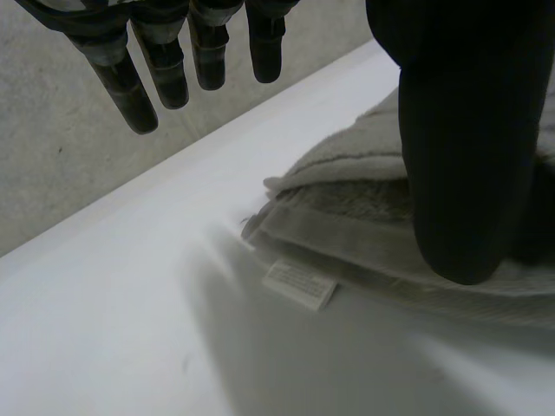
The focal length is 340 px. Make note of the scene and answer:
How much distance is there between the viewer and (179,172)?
1.616 feet

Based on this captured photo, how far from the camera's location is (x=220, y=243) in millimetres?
263

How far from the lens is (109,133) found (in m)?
0.58

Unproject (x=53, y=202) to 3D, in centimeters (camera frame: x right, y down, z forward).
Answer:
(-37.9, -1.4, 56.9)

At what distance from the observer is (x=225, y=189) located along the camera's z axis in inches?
13.65

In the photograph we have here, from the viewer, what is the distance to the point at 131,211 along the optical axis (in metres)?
0.43

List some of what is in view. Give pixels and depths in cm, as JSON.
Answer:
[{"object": "wall", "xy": [52, 147], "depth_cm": 54.9}]

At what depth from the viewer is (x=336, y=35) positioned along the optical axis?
2.357 ft

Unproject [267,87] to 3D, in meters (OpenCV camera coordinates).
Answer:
(-0.022, -0.248, 0.680)

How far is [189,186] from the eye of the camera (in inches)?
16.19

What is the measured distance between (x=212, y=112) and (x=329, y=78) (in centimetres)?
22.8

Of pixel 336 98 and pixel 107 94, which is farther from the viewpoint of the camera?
pixel 107 94

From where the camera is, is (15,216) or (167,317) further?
(15,216)

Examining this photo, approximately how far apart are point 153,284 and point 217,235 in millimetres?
61

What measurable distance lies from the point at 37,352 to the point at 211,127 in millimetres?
486

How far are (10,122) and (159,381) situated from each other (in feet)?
1.75

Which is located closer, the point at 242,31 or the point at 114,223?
the point at 114,223

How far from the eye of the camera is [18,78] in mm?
508
